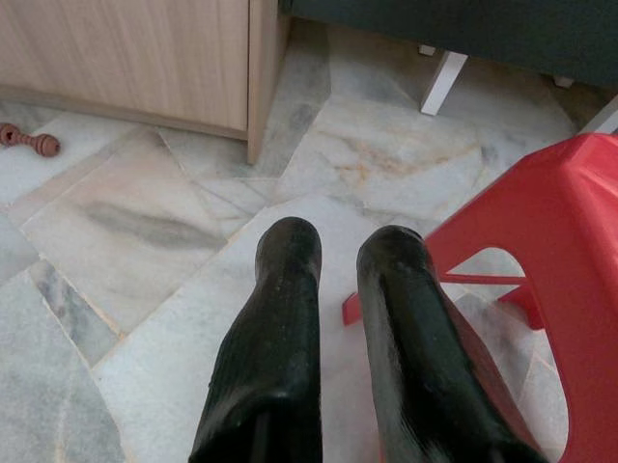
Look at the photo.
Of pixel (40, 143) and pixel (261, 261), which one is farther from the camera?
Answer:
pixel (40, 143)
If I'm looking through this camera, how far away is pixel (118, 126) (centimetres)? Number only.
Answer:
76.3
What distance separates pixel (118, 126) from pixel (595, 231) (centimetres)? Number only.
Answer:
79.3
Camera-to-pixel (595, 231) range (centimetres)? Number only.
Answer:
22.9
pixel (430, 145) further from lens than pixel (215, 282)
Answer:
yes
